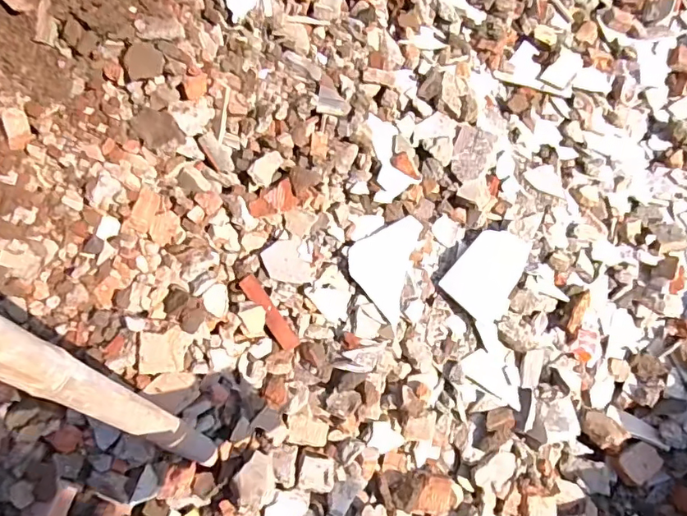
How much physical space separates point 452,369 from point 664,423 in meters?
0.823

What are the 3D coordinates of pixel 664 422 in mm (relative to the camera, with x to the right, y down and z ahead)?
(1026, 526, 1633)

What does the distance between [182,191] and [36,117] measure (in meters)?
0.317

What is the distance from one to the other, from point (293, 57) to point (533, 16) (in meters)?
1.025

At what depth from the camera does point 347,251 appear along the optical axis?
1.274 metres

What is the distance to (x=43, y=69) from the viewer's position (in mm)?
1104

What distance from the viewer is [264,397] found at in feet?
4.093

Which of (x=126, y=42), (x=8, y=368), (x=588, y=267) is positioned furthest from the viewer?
(x=588, y=267)

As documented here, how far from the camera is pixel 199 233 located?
3.942 ft

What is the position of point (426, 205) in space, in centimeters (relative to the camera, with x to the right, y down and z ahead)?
(22.4, -14.0, 139.7)

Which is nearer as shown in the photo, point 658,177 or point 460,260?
point 460,260

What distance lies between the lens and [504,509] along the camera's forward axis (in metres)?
1.436

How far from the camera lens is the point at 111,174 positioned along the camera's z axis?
1.145 meters

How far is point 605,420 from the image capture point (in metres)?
1.579

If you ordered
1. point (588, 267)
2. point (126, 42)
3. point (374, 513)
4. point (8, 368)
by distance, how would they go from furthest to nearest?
1. point (588, 267)
2. point (374, 513)
3. point (126, 42)
4. point (8, 368)

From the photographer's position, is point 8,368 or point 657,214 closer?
point 8,368

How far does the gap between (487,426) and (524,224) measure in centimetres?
56.8

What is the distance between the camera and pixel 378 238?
1.297 m

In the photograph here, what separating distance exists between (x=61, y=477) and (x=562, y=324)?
1363mm

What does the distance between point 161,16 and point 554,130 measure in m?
1.237

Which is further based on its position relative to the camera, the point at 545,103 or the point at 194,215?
the point at 545,103

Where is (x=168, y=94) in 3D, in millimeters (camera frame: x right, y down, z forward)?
(-379, -354, 1148)

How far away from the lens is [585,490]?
1.554 metres
